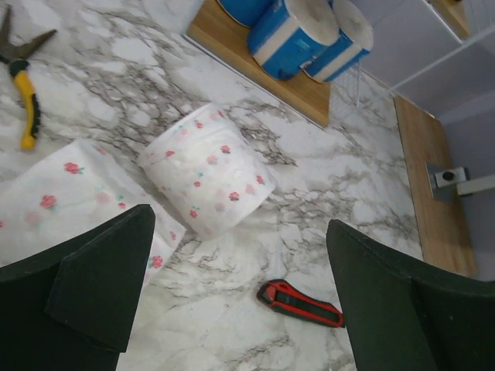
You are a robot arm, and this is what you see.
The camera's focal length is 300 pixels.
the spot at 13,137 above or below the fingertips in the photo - Above
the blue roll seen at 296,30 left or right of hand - Right
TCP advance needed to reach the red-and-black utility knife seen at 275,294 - 7 cm
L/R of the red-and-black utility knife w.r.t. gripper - Right
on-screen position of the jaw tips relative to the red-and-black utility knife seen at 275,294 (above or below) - Above
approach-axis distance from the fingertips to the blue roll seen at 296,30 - 37 cm
